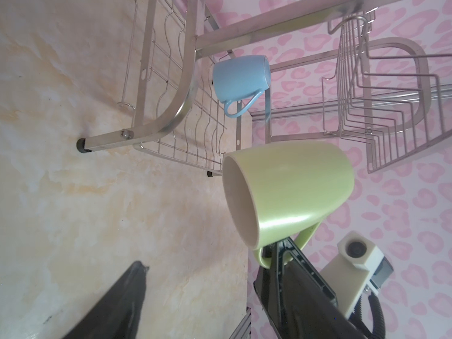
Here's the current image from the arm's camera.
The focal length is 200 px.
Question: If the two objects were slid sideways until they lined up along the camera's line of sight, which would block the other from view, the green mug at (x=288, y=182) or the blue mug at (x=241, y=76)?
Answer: the green mug

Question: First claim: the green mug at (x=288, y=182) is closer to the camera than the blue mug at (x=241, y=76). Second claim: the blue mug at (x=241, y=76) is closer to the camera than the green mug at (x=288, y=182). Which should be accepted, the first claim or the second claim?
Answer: the first claim

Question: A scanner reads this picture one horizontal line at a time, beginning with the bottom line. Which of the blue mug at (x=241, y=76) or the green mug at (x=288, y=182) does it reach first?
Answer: the green mug

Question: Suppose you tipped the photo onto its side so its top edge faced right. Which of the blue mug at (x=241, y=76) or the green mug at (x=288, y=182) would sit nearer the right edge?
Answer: the blue mug

